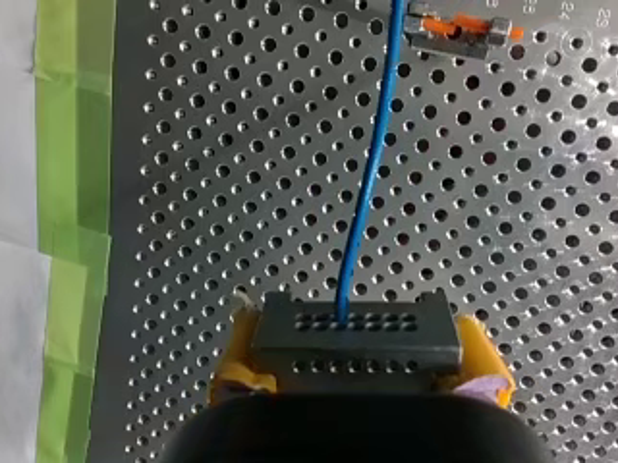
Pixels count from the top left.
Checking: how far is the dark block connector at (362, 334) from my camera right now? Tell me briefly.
Close to 12.0cm.

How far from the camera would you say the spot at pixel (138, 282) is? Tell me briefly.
41.0cm or so.

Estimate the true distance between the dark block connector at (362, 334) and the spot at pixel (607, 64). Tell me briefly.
I'd say 27.1cm.

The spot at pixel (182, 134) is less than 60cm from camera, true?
Yes.

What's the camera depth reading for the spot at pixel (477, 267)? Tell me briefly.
I'd say 36.3cm.

